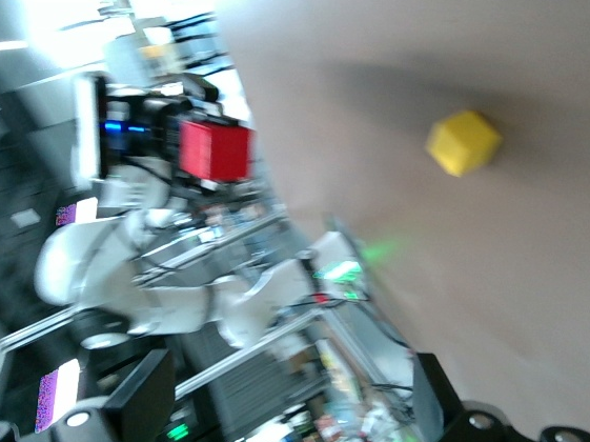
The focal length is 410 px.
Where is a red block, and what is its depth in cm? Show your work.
Position in the image: (214, 148)
Opposite edges: (212, 179), (216, 124)
Size in the image = √((216 - 212)² + (179 - 124)²) = 55 px
Actual size ≈ 5.4 cm
Distance from the camera = focal length · actual size / size in the image = 410 · 5.4 / 55 = 40.3 cm
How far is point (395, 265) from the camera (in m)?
0.87
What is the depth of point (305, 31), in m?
0.77
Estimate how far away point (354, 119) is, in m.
0.75
